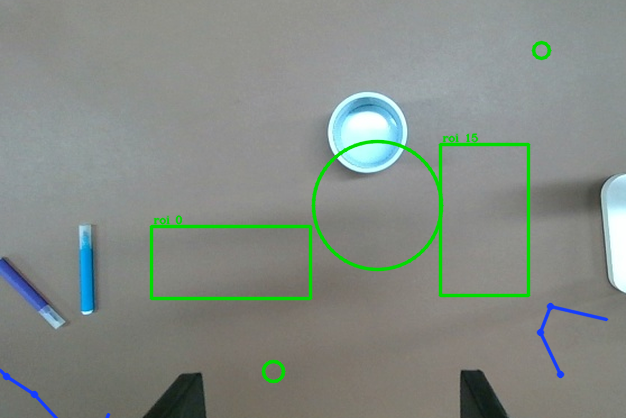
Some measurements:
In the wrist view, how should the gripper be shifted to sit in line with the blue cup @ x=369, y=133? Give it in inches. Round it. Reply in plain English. You'd go 1 inch to the right and 5 inches up.
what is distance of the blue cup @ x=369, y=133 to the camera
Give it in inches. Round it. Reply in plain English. Maybe 22 inches.
